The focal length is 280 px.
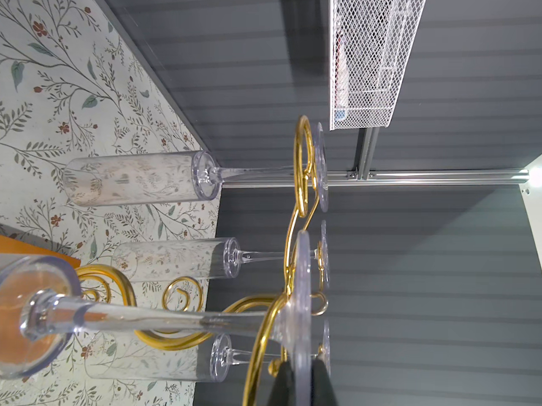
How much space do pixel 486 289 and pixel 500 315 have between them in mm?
70

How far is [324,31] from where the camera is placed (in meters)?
0.498

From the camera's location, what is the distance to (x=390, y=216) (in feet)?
2.778

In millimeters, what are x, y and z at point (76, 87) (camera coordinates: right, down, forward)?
(-263, -147, 427)

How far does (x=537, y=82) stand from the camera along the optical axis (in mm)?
517

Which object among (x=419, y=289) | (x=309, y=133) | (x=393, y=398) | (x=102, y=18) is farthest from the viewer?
(x=419, y=289)

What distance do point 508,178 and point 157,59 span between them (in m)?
0.985

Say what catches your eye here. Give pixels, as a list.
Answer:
- gold scroll [251, 377]

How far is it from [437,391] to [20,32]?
0.985 m

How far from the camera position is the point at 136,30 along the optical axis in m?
0.552

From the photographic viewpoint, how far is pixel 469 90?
0.559m

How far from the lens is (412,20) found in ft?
1.140

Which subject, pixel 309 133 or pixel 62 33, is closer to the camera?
pixel 309 133

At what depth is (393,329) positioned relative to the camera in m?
0.730

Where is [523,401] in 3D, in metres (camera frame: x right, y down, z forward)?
(0.615, 0.452, 0.608)

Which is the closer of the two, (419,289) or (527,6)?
(527,6)

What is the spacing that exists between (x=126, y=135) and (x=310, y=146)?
43.4 cm

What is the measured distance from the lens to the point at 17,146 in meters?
0.351
